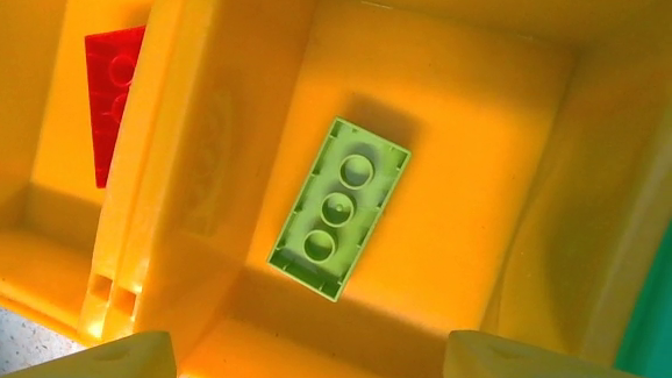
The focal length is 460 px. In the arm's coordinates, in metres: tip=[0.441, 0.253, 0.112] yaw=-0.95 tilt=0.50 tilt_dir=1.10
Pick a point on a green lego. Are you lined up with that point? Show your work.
Green lego: pixel (358, 166)
Where the gripper would land: (365, 265)
Error right in the image ≈ -0.001 m
Error up in the image ≈ 0.040 m
Image right, in the arm's axes = (cos(yaw), sin(yaw)) = (cos(-0.95), sin(-0.95)) = (0.582, -0.813)
Image up, in the arm's axes = (-sin(yaw), cos(yaw)) = (0.813, 0.582)
Move = error right × image right + error up × image up = -0.001 × (0.582, -0.813) + 0.040 × (0.813, 0.582) = (0.032, 0.024) m
New position = tip + move = (0.441, 0.253) + (0.032, 0.024) = (0.473, 0.277) m
Distance to move = √(0.032² + 0.024²) = 0.040 m
Lined up (within 0.02 m)? 0.040 ≥ 0.02, so no
